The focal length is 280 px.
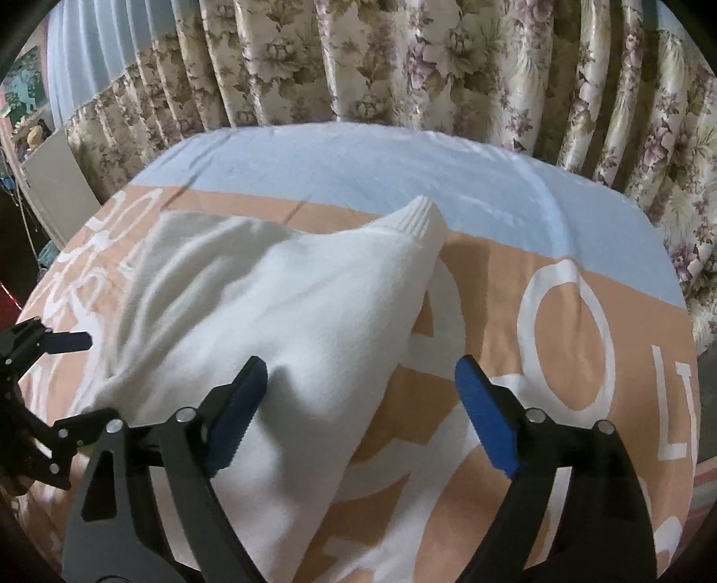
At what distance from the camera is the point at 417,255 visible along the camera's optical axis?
0.535 ft

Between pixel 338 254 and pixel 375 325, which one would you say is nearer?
pixel 375 325

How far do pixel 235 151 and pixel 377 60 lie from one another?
1.344 ft

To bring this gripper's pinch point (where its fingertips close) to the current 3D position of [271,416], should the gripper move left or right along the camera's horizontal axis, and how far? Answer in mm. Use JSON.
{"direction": "left", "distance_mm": 37}

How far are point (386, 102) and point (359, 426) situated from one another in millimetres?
727

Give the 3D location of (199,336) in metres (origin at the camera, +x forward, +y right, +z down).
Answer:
(0.141, -0.093, 0.029)

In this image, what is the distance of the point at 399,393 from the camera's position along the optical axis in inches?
6.21

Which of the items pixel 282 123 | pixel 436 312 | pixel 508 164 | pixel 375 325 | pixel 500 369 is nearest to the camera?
pixel 375 325

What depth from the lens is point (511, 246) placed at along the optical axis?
8.92 inches

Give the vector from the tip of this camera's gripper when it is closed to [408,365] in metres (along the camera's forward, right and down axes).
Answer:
(0.040, 0.031, 0.013)

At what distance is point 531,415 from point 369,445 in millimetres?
100

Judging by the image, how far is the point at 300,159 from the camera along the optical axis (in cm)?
36.3

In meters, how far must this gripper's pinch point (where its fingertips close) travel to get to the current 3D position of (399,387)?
0.046

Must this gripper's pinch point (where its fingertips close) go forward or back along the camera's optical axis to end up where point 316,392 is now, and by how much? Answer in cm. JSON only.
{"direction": "back", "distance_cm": 2.4}

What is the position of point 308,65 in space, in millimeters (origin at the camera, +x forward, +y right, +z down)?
(565, -138, -599)

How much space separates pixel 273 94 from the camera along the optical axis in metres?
0.579

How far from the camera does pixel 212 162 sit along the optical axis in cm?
41.0

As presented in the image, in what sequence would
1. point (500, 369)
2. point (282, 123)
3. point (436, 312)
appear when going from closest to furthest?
point (500, 369) < point (436, 312) < point (282, 123)

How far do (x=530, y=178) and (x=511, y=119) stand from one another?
246mm

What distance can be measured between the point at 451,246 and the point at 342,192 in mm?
137

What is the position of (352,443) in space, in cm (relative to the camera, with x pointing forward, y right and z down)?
(10.7, -0.3, 6.8)

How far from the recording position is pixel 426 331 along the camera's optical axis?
18.4 centimetres

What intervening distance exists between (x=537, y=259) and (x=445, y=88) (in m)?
0.438

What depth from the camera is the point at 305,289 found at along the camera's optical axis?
14.7cm

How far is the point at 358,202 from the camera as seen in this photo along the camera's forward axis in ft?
0.928

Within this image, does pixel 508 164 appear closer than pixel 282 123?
Yes

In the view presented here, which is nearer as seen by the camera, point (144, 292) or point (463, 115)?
point (144, 292)
